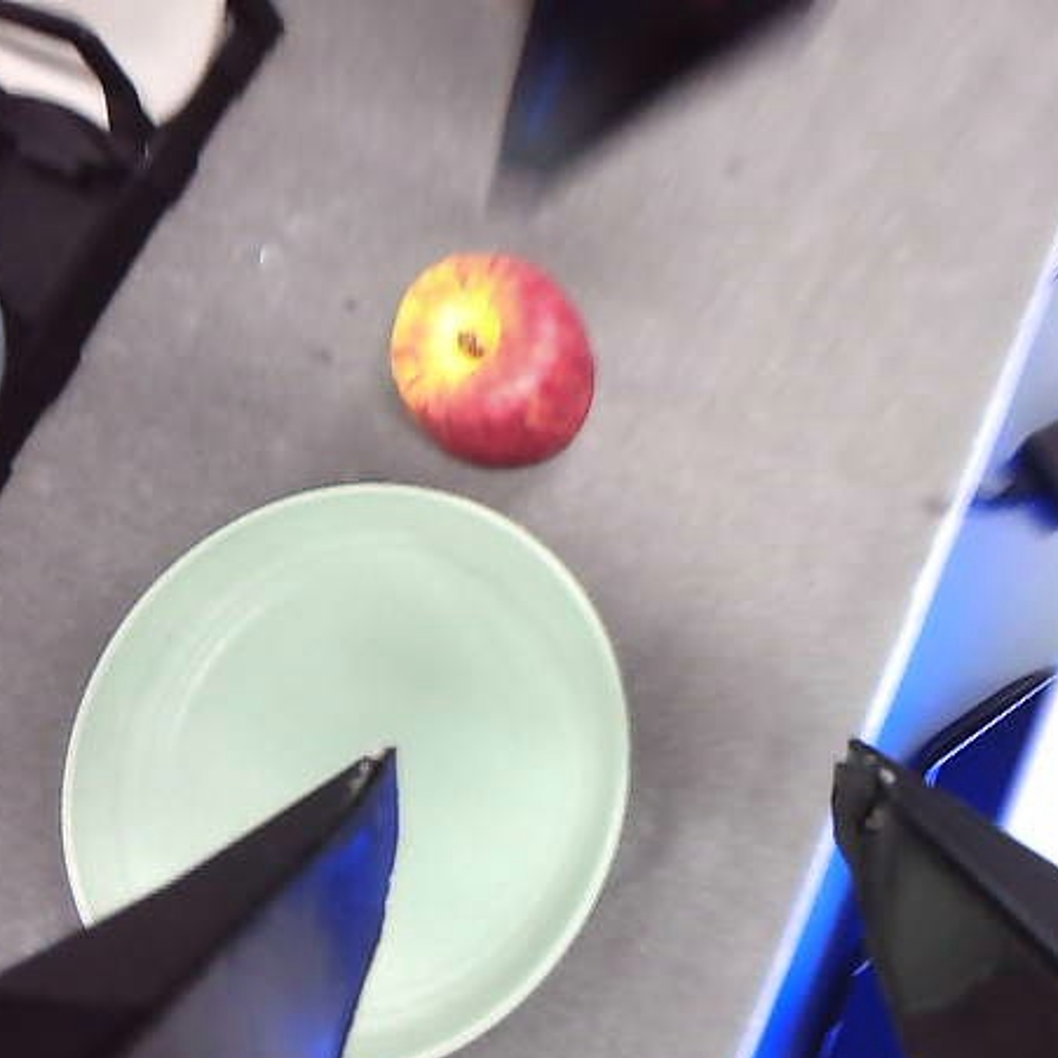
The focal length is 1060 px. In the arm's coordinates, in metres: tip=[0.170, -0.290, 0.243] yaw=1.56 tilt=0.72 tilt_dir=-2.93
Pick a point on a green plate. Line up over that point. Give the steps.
Green plate: at (355, 620)
Spot straight below the gripper: (759, 882)
Gap right in the image ≈ -0.145 m
Gap up in the image ≈ 0.095 m
Image right, in the arm's axes = (cos(yaw), sin(yaw)) = (cos(1.56), sin(1.56)) = (0.011, 1.000)
Image up, in the arm's axes = (-sin(yaw), cos(yaw)) = (-1.000, 0.011)
Move = gap right × image right + gap up × image up = -0.145 × (0.011, 1.000) + 0.095 × (-1.000, 0.011) = (-0.097, -0.144) m
Target = tip + move = (0.170, -0.290) + (-0.097, -0.144) = (0.073, -0.434) m
Distance to move = √((-0.097)² + (-0.144)²) = 0.174 m
Lined up before the move (within 0.02 m)? 0.174 ≥ 0.02, so no
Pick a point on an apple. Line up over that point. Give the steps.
Apple: at (491, 357)
Spot straight below the gripper: (759, 882)
Gap right in the image ≈ -0.077 m
Gap up in the image ≈ 0.167 m
Image right, in the arm's axes = (cos(yaw), sin(yaw)) = (cos(1.56), sin(1.56)) = (0.011, 1.000)
Image up, in the arm's axes = (-sin(yaw), cos(yaw)) = (-1.000, 0.011)
Move = gap right × image right + gap up × image up = -0.077 × (0.011, 1.000) + 0.167 × (-1.000, 0.011) = (-0.168, -0.075) m
Target = tip + move = (0.170, -0.290) + (-0.168, -0.075) = (0.002, -0.365) m
Distance to move = √((-0.168)² + (-0.075)²) = 0.184 m
Lined up before the move (within 0.02 m)? 0.184 ≥ 0.02, so no
